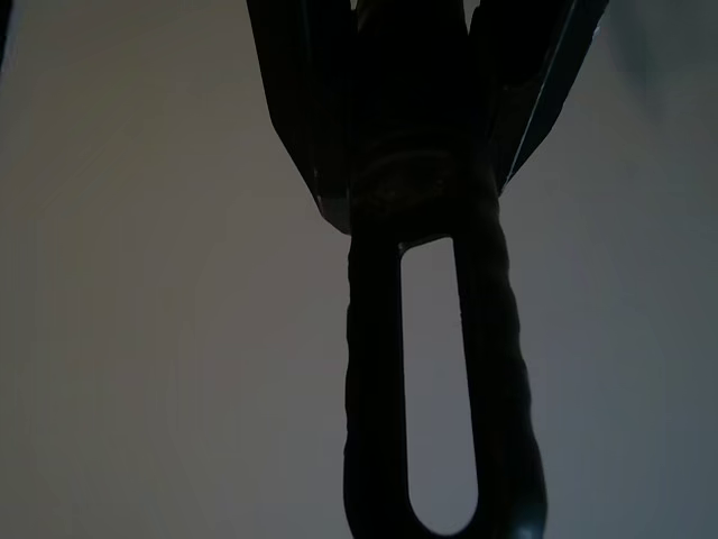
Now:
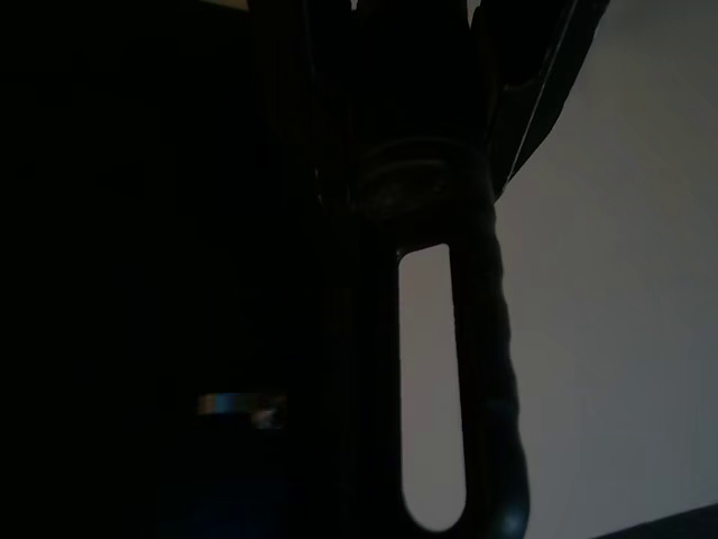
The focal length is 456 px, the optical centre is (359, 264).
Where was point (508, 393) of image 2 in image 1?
on the gripper
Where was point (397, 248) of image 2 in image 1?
on the gripper
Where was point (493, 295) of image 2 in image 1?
on the gripper
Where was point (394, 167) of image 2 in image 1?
on the gripper
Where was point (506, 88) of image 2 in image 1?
on the gripper
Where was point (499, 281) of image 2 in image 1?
on the gripper
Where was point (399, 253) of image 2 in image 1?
on the gripper
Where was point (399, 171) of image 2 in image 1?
on the gripper
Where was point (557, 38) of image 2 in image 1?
on the gripper
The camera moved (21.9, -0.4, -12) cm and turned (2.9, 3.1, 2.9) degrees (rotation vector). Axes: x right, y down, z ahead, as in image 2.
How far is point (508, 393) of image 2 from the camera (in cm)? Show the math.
In image 1: it moves with the camera, so can't triangulate
Depth ≈ 6.4 cm
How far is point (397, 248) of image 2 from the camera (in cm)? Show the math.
In image 1: it moves with the camera, so can't triangulate
Depth ≈ 7.0 cm
